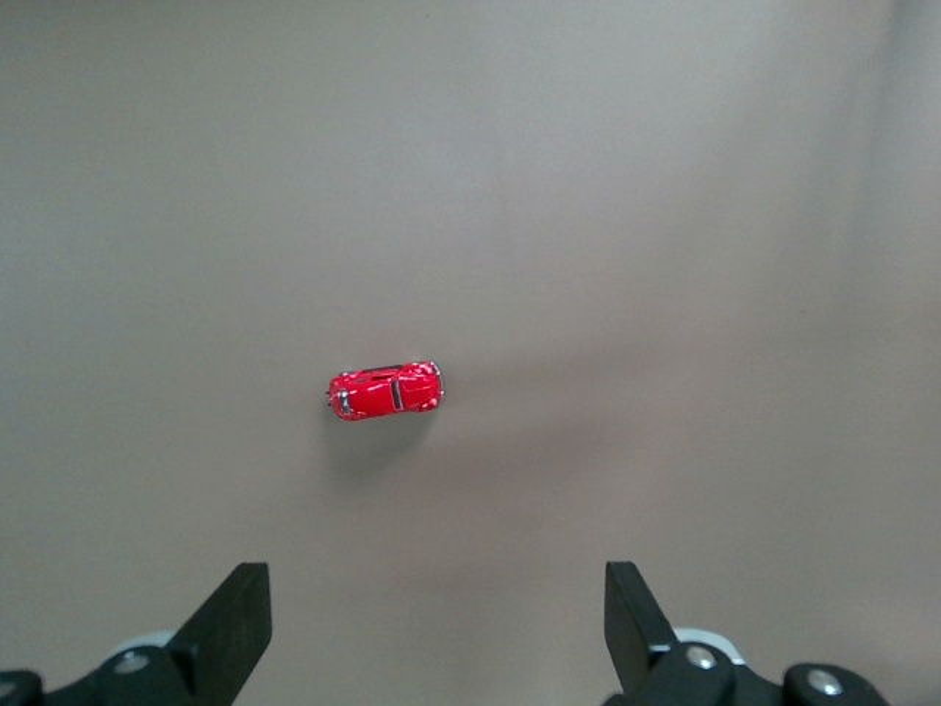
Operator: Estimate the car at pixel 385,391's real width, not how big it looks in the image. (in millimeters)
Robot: ~40 mm
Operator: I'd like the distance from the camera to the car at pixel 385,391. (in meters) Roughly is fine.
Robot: ~0.49 m
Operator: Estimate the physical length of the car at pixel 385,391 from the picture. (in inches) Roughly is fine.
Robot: ~4 in
